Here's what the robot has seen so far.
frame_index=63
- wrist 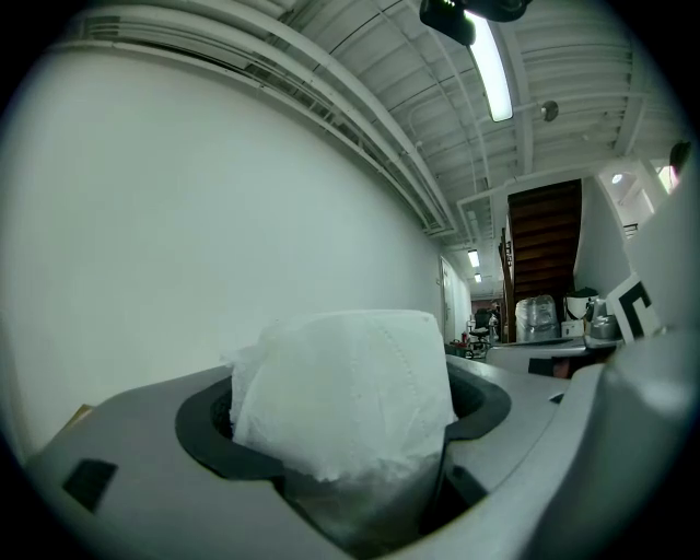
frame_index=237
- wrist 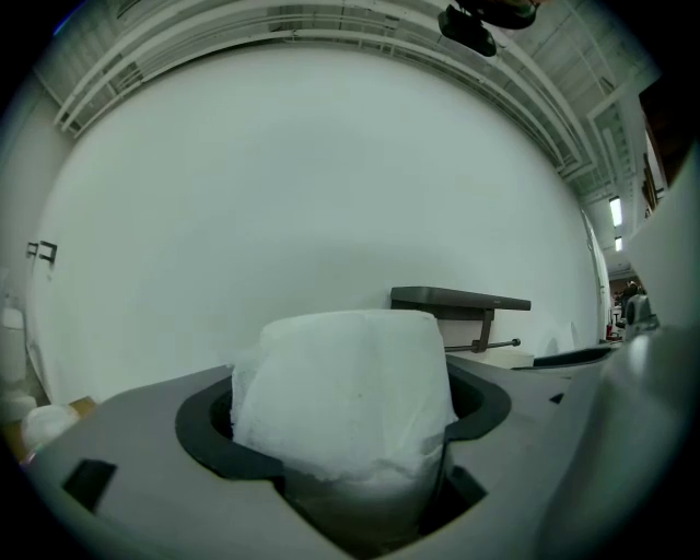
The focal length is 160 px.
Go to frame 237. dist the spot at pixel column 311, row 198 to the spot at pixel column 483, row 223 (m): 0.425
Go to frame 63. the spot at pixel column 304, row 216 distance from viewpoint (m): 0.953
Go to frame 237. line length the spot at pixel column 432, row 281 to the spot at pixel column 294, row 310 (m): 0.253
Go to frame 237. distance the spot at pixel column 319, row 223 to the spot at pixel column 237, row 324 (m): 0.216
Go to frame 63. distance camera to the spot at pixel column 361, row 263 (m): 1.283
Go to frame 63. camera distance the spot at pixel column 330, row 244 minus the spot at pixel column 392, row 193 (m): -0.852
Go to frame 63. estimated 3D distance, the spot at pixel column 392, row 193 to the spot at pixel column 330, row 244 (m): 1.373
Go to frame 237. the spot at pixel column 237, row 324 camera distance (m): 0.230
